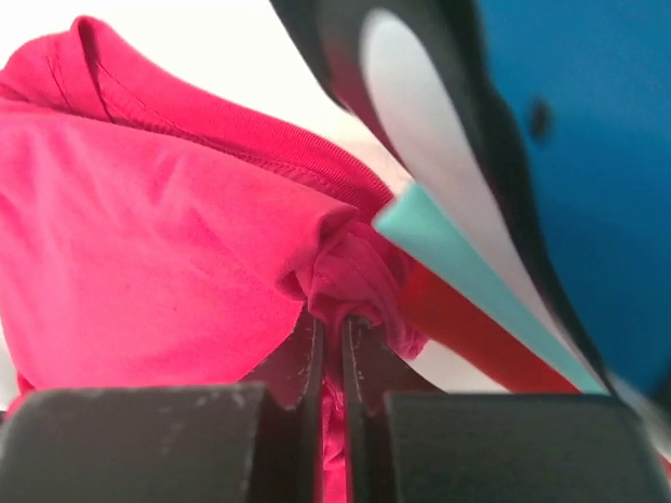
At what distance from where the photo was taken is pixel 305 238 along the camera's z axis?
0.450 feet

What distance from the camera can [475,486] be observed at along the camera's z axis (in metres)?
0.029

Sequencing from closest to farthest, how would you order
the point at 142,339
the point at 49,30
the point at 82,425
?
the point at 82,425 → the point at 142,339 → the point at 49,30

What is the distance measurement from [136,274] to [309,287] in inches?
3.49

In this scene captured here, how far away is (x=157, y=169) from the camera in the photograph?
16.8 cm

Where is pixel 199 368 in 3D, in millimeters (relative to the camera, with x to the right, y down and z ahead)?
(-57, 49, 174)

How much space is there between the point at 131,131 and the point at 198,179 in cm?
4.3

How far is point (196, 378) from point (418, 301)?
0.104m

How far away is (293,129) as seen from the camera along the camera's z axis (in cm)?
16.5

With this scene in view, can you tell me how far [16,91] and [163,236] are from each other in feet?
0.366

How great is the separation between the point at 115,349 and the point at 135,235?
0.184ft

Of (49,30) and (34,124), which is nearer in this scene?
(34,124)

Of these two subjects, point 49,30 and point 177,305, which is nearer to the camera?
point 177,305

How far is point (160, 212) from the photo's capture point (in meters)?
0.168

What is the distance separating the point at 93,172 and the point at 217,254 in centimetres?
6.9

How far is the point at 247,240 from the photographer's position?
14.9 cm

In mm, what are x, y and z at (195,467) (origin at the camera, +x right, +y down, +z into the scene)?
(-10, 15, 30)

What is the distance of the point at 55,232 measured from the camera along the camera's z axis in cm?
19.4

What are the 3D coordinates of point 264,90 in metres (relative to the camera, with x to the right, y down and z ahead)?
(-0.030, -0.067, 0.177)

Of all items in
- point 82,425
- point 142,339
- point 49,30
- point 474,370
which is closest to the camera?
point 82,425

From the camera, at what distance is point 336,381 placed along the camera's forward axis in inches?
4.50

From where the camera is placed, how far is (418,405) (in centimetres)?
3.2

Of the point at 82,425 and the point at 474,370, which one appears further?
the point at 474,370
